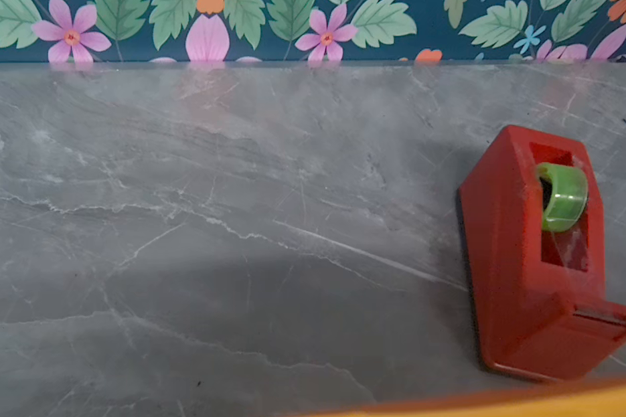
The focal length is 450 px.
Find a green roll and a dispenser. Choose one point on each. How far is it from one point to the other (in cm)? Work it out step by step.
Green roll: pixel (562, 197), depth ~ 27.2 cm
Dispenser: pixel (531, 252), depth ~ 26.9 cm
Offset in the image plane ~ 3.8 cm
Depth offset = 27.2 - 26.9 = 0.3 cm
Distance = sqrt(offset in the image plane**2 + depth offset**2) = sqrt(3.8**2 + 0.3**2) = 3.8 cm
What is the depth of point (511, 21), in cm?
50.0
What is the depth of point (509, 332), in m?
0.266
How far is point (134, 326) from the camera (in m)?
0.267
